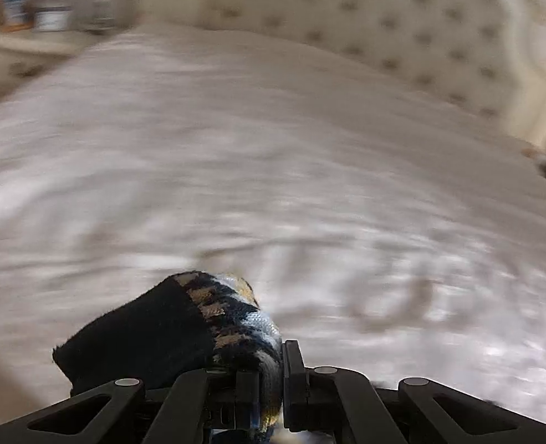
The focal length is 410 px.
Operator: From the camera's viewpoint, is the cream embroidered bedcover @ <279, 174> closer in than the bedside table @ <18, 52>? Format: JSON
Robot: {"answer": true}
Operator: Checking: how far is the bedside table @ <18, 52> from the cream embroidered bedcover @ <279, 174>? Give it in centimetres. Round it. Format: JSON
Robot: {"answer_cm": 112}
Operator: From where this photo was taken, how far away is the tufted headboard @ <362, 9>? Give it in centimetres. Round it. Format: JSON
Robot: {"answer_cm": 133}
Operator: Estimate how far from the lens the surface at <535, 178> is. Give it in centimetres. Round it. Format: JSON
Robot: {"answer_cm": 120}
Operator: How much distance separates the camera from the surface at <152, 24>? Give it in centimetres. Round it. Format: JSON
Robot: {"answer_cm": 124}
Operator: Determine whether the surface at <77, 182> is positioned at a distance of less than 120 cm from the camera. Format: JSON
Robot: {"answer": true}
